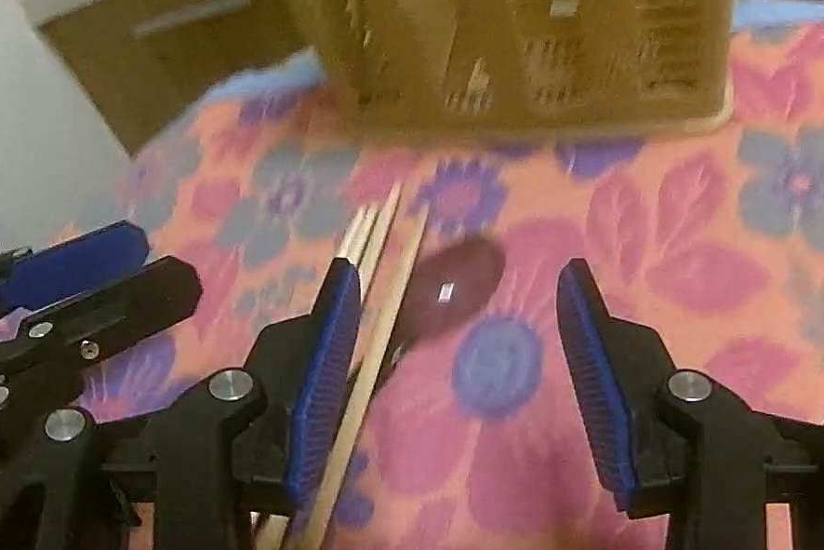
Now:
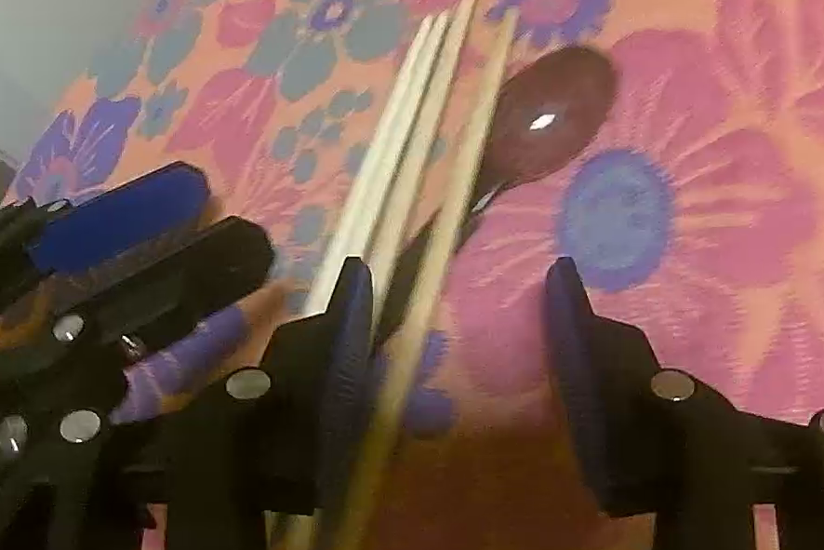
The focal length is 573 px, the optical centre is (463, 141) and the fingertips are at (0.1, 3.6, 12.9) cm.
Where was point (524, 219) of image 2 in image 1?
[428, 366]
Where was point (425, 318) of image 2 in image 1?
[350, 442]
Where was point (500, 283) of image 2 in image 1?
[411, 413]
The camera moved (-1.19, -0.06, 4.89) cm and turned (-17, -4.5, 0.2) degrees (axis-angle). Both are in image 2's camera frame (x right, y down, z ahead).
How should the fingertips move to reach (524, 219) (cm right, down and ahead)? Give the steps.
In image 1: (428, 366)
Lens distortion: too large to triangulate
Depth by eye ≈ 14.7 cm
Right of the camera = (x - centre x) * depth / focal length = (524 - 463) * 14.7 / 573 = 1.6 cm
Down from the camera = (y - centre y) * depth / focal length = (219 - 141) * 14.7 / 573 = 2.0 cm
Offset = (right, down, depth) - fingertips = (1.6, 2.0, 14.7) - (0.1, 3.6, 12.9) = (1.5, -1.6, 1.8) cm
Between the fingers? no
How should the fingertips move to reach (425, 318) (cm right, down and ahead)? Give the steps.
In image 1: (350, 442)
Lens distortion: too large to triangulate
Depth by eye ≈ 14.0 cm
Right of the camera ≈ -1.0 cm
Down from the camera ≈ 4.5 cm
Offset = (right, down, depth) - fingertips = (-1.0, 4.5, 14.0) - (0.1, 3.6, 12.9) = (-1.1, 0.9, 1.1) cm
Between the fingers? maybe
